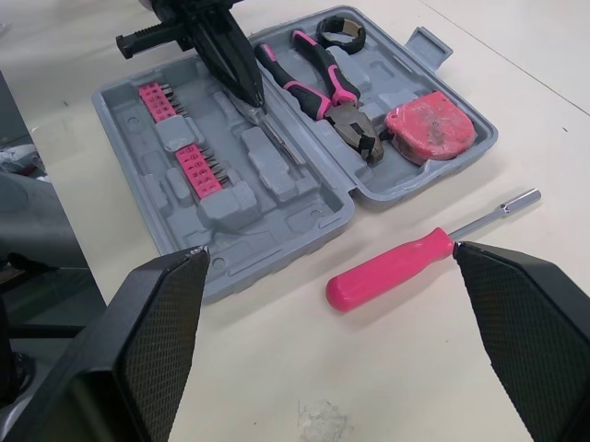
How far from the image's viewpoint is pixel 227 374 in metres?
0.19

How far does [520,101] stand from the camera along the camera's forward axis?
30.5 cm

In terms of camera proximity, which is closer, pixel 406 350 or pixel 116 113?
pixel 406 350

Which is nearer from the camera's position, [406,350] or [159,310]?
[159,310]

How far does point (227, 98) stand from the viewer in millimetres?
288

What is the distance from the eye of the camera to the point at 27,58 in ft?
1.08

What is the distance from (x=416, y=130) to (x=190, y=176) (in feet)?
0.53

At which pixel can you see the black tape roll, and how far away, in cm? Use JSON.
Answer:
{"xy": [324, 30], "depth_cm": 32.3}

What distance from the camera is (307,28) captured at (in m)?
0.32

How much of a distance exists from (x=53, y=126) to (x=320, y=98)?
215mm

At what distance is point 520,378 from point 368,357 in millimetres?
128

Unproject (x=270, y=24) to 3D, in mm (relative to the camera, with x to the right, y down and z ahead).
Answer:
(-29, -202, 362)

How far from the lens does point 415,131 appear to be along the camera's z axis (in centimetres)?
25.8

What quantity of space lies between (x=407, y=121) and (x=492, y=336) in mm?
210

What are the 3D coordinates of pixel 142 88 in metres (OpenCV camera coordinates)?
(-0.125, -0.107, 0.284)

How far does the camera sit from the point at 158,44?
260 mm

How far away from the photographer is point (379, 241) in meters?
0.23

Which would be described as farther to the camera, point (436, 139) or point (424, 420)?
point (436, 139)
